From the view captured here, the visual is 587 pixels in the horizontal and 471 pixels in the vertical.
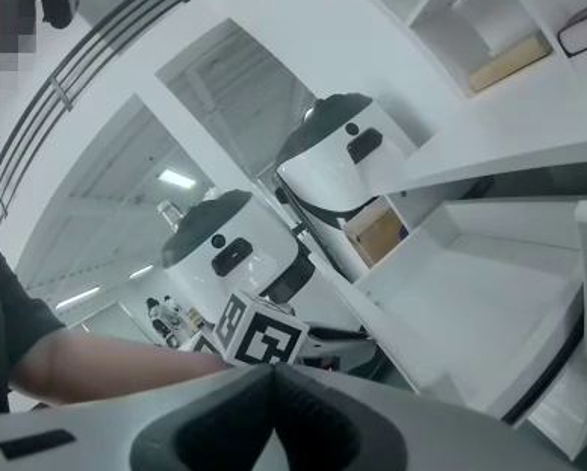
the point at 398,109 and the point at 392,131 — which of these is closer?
the point at 392,131

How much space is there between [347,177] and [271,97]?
3545 mm

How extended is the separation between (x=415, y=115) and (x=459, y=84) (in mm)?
565

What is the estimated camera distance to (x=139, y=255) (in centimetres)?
464.0

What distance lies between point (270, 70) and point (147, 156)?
2082 mm

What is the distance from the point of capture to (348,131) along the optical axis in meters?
0.841

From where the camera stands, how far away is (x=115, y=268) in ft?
13.597

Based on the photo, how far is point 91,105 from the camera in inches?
55.15

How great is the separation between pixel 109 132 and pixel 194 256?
1.707 metres

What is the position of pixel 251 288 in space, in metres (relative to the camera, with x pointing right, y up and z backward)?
(-0.156, -0.199, -0.832)

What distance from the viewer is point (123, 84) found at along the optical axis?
142.5 centimetres

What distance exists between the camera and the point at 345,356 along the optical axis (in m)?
0.249

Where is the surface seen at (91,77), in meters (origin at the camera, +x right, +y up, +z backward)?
(-2.015, 1.684, -1.596)

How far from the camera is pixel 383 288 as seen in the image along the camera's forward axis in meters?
0.457

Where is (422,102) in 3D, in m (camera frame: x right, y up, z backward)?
(0.563, 0.580, -0.865)

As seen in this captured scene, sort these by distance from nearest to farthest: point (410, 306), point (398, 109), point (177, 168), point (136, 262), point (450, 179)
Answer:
point (450, 179) → point (410, 306) → point (398, 109) → point (177, 168) → point (136, 262)

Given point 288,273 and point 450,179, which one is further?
point 288,273

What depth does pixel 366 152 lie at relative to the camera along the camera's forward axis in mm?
858

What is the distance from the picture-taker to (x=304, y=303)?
2.813ft

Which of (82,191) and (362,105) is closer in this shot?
(362,105)

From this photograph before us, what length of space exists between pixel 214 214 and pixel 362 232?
1.797ft

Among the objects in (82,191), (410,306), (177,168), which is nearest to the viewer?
(410,306)

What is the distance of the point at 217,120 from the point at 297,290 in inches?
118.72
